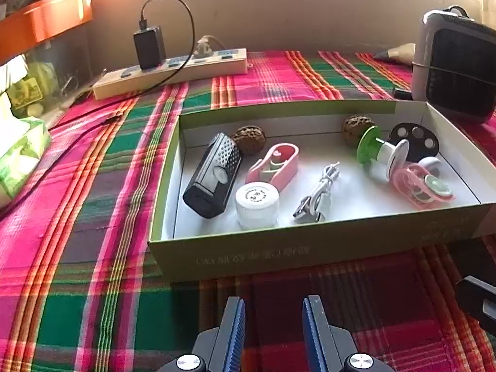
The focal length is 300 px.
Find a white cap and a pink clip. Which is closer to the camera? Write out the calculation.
White cap: at (256, 203), depth ≈ 17.4 cm
Pink clip: at (275, 162), depth ≈ 21.7 cm
Comparison: 17.4 < 21.7
Closer: white cap
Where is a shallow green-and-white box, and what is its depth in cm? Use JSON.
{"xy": [320, 246], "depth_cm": 15.2}
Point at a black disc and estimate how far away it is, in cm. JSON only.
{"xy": [416, 138], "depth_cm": 22.4}
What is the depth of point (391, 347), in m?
0.133
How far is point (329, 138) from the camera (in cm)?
25.6
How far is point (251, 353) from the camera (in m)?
0.135
